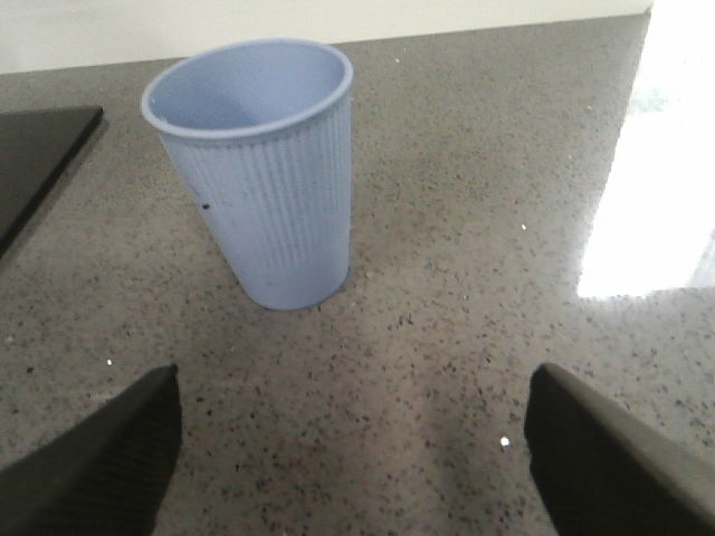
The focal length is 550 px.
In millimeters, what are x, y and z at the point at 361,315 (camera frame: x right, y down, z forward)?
(0, 28, 261)

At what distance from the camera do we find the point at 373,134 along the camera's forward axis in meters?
0.383

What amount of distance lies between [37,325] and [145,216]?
90mm

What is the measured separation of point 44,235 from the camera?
0.333m

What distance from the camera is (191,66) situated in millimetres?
238

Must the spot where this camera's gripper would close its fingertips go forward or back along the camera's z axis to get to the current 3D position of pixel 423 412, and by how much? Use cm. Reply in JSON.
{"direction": "forward", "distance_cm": 10.3}

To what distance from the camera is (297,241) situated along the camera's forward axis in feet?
0.773

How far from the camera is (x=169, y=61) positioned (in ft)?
1.666

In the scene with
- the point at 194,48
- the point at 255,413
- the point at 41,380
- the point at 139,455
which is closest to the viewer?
the point at 139,455

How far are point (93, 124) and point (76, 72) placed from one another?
5.05 inches

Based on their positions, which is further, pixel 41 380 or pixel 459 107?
pixel 459 107

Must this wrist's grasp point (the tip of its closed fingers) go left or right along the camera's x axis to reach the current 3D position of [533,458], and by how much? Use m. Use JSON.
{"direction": "right", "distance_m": 0.035}

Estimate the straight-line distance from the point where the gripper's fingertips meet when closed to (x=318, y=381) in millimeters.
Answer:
122

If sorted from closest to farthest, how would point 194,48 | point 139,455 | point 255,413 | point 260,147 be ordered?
point 139,455, point 260,147, point 255,413, point 194,48

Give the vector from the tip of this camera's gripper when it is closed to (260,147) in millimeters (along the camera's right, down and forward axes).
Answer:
(-37, -71, 80)

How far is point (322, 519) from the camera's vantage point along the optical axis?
0.635 feet

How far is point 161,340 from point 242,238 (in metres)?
0.074

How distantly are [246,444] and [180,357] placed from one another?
0.059 m

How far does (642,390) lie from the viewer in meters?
0.219

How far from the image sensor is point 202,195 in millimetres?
215

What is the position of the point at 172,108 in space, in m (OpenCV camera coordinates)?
(-0.078, -0.061, 0.226)

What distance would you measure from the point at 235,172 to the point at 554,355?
0.498 ft

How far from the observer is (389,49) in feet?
1.571

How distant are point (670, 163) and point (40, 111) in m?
0.458

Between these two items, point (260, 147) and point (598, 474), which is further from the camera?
point (260, 147)

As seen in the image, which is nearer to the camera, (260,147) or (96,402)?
(260,147)

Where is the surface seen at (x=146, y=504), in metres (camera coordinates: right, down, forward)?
(-0.038, 0.044, 0.098)
